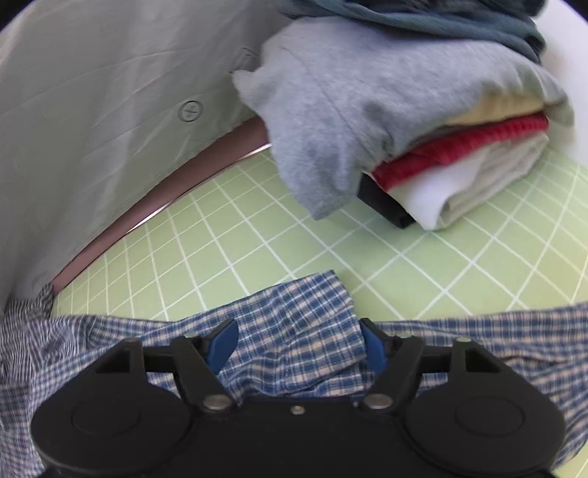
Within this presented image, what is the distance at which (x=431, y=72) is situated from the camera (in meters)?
0.115

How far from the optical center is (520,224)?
0.624ft

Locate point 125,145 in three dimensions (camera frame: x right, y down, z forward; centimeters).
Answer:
(-20.1, -12.3, 25.2)

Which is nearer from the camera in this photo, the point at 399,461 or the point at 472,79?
the point at 399,461

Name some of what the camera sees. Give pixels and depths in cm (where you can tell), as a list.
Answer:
- pale wall (571, 79)
- pinkish rail (165, 191): 33.1 cm
- plaid shirt (304, 324)
- green sheet (404, 268): 19.8 cm

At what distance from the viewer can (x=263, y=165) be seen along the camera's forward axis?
33.7cm

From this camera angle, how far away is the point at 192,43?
0.213 metres

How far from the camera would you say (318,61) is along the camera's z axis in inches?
5.77

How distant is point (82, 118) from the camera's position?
0.193 metres

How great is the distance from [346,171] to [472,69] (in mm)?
102

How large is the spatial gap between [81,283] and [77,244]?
0.054m

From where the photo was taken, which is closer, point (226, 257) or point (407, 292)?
point (407, 292)

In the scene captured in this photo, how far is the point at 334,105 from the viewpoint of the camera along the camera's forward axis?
0.135m

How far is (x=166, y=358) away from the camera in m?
0.079

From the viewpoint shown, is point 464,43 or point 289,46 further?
point 289,46

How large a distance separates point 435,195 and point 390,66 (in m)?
0.096

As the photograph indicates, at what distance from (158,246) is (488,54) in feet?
1.160

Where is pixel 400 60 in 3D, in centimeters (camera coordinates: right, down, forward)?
(5.5, -10.8, 12.1)
